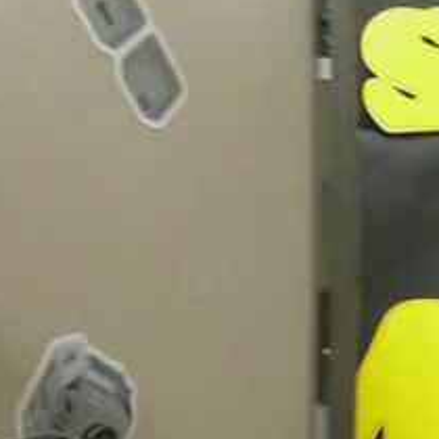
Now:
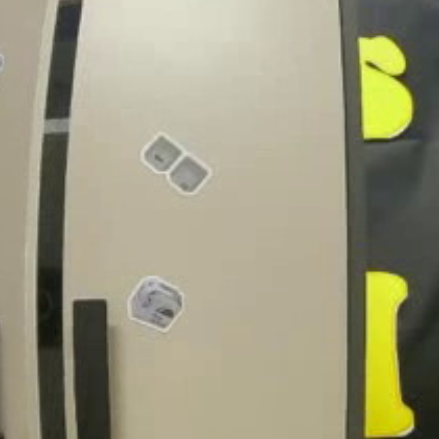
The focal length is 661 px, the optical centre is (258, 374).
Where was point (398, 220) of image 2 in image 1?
out of view
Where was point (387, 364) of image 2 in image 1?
out of view
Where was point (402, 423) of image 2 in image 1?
out of view
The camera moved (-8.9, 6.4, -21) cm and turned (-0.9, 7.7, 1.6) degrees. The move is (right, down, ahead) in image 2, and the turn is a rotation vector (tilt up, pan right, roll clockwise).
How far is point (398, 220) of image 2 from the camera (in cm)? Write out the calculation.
Same point in image 1: out of view, so can't triangulate
Depth ≈ 105.8 cm
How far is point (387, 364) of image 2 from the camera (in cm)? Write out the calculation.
Same point in image 1: out of view, so can't triangulate
Depth ≈ 105.7 cm
